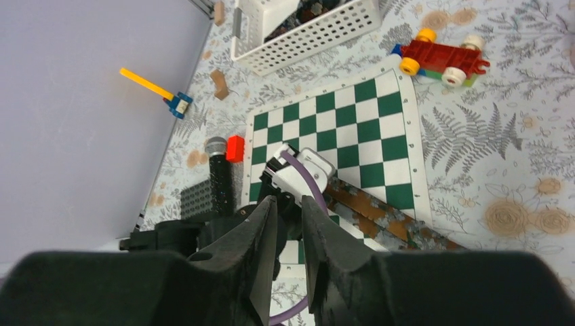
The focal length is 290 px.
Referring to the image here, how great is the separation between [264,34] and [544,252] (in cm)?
64.0

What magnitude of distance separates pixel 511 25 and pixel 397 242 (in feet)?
1.097

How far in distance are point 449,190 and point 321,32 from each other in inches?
13.29

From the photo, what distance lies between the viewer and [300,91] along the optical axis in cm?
57.4

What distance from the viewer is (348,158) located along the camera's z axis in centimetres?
47.5

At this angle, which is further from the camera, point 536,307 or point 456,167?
point 456,167

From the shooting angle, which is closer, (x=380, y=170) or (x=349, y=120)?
(x=380, y=170)

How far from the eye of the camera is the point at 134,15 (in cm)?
74.3

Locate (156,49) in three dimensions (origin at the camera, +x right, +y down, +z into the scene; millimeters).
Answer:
(-367, -322, 801)

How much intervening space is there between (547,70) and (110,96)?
2.796 feet

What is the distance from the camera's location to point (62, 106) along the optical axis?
65.0 centimetres

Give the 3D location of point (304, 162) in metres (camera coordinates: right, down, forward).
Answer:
(0.015, -0.004, 0.311)

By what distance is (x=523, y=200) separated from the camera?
0.337 meters

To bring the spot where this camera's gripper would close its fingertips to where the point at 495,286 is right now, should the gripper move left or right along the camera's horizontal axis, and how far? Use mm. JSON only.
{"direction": "right", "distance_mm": 23}

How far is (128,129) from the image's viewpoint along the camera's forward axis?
77.2cm

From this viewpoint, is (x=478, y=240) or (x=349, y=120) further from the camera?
(x=349, y=120)

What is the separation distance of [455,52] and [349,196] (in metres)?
0.241

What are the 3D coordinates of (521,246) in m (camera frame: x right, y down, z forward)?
(0.261, 0.090, 0.326)

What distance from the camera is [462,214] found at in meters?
0.366

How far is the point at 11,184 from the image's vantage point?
601 millimetres

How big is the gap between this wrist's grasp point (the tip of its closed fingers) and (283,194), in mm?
204

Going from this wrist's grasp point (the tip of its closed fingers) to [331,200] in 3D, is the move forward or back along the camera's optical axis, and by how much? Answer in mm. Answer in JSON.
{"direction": "forward", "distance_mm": 278}

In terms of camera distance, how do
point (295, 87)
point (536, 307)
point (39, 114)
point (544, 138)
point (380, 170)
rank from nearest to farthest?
point (536, 307), point (544, 138), point (380, 170), point (295, 87), point (39, 114)

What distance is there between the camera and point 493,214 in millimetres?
348

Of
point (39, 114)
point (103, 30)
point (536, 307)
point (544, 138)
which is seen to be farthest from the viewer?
point (103, 30)

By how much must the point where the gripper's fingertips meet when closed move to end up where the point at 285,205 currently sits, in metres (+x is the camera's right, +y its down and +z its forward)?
(-0.005, 0.029, 0.205)

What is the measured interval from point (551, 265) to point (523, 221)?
0.050m
